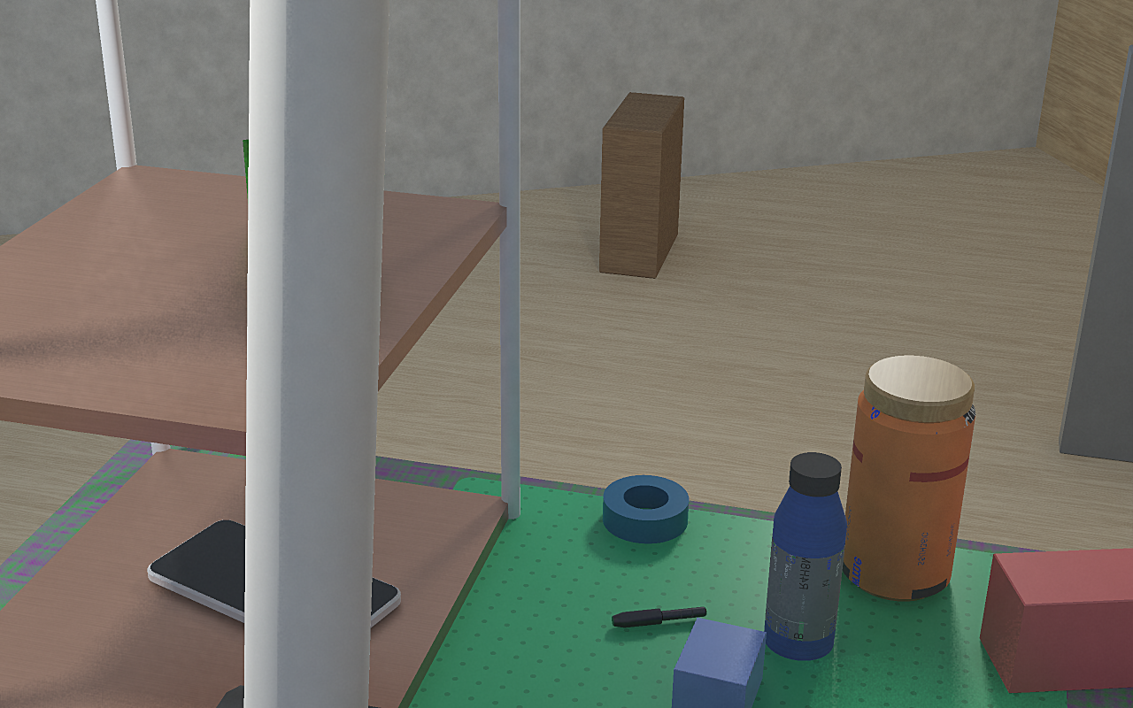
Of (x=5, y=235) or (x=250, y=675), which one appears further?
(x=5, y=235)

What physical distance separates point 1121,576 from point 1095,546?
1.928 metres

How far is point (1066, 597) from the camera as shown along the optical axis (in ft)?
2.927

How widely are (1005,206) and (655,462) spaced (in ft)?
5.802

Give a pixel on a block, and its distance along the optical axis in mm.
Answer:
(719, 666), 879 mm

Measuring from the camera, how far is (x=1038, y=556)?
93.1cm

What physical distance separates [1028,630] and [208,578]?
1.661 ft

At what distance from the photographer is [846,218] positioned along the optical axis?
415.7 centimetres

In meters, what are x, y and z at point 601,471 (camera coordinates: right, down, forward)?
(0.067, 0.226, 2.940)

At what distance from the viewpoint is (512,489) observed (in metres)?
1.070

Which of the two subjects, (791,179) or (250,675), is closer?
(250,675)

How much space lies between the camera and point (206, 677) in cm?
89.8

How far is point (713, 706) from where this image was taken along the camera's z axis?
2.881 ft

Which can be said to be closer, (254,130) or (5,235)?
(254,130)

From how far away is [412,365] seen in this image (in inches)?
131.08

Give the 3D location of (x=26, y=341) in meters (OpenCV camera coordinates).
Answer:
(-0.281, -0.007, 0.793)

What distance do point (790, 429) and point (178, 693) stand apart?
2313 mm

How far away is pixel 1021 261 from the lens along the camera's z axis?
3899 millimetres
